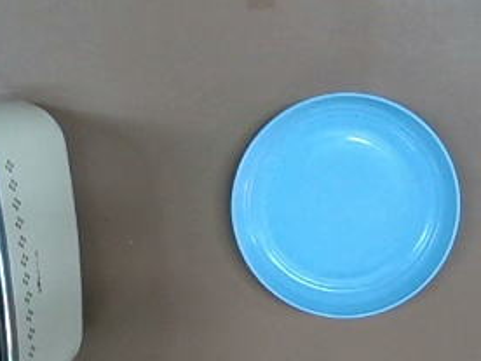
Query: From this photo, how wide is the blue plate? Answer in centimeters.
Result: roughly 19.8 cm
